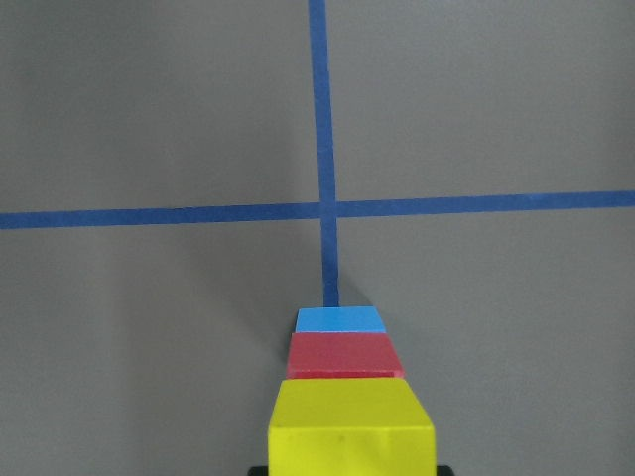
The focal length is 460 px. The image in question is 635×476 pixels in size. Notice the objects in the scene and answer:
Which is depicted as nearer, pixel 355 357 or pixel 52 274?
pixel 355 357

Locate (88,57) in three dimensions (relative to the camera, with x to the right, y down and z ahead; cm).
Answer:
(-13.7, -11.0, 27.5)

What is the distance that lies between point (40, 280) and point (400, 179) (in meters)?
0.234

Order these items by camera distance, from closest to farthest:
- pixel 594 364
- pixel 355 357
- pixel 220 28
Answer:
1. pixel 355 357
2. pixel 220 28
3. pixel 594 364

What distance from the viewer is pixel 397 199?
0.928ft

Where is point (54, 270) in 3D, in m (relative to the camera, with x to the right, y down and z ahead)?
(-0.166, 0.019, 0.290)

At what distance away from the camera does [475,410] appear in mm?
297

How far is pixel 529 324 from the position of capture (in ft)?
0.954

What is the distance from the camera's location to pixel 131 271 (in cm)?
28.9

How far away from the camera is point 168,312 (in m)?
0.292

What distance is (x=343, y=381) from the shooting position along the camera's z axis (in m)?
0.176

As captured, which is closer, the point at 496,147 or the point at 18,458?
the point at 496,147

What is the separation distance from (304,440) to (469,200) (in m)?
0.190

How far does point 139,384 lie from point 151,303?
0.054 metres

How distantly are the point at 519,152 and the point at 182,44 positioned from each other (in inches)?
8.37

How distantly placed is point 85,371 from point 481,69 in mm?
310

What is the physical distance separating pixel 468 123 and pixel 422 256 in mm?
85

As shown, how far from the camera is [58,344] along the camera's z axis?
29.5 cm

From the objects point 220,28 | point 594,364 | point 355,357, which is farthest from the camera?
point 594,364

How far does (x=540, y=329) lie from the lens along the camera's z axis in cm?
29.1

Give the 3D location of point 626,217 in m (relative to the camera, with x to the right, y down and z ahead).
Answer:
(0.190, -0.014, 0.283)

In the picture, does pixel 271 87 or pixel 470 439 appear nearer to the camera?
pixel 271 87

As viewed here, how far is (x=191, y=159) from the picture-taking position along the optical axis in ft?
0.923
